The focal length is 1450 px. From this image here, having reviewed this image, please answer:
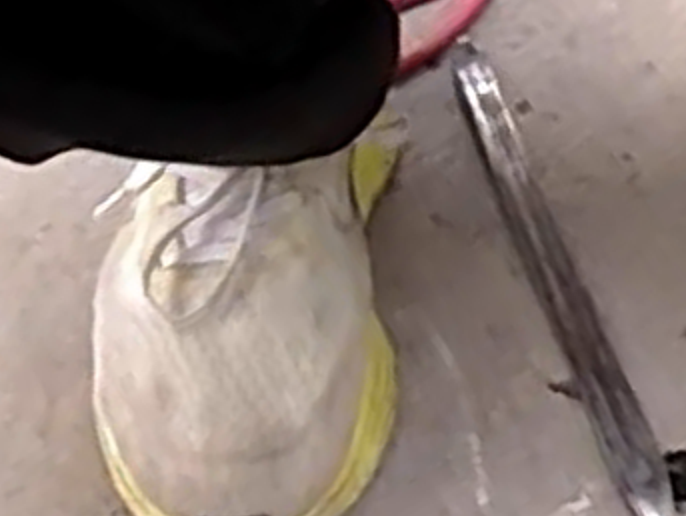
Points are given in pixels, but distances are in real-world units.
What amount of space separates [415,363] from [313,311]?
73 mm

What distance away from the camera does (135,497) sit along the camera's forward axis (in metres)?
0.501

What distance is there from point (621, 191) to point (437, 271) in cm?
9.0

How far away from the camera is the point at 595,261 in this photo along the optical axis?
584 millimetres

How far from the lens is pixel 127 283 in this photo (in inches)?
20.86

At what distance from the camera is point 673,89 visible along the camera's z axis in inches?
26.71

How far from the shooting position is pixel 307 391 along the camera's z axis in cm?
48.7

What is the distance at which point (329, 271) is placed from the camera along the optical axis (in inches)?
20.14

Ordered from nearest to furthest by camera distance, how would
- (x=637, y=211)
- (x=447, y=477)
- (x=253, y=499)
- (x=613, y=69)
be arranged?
(x=253, y=499), (x=447, y=477), (x=637, y=211), (x=613, y=69)

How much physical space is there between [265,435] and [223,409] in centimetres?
1.7

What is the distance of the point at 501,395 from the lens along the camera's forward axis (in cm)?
54.4

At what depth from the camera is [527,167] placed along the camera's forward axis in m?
0.628

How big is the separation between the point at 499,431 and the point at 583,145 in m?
0.170

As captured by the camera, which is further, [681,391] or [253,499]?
[681,391]

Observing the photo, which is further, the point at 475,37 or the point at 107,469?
the point at 475,37

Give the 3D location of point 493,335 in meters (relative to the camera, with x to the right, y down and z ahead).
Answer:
(0.059, 0.030, 0.569)

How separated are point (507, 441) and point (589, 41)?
0.258 metres

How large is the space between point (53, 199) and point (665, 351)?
0.911 feet

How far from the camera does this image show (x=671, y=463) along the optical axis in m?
0.508

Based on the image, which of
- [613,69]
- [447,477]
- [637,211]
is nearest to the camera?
[447,477]

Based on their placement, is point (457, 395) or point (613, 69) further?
point (613, 69)

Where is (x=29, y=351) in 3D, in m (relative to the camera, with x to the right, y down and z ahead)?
(-0.121, 0.036, 0.568)

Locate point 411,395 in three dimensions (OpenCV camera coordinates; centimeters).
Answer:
(2.6, 5.1, 54.7)
